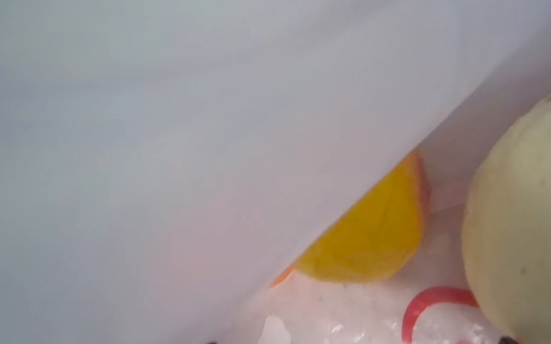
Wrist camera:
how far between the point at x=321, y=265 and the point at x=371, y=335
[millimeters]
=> 54 mm
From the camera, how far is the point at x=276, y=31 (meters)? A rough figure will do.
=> 0.21 m
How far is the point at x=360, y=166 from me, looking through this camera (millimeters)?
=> 165 mm
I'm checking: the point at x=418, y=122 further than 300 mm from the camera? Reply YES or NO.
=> NO
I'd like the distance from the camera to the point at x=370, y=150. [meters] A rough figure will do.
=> 0.16 m
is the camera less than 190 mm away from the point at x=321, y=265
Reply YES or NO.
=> YES
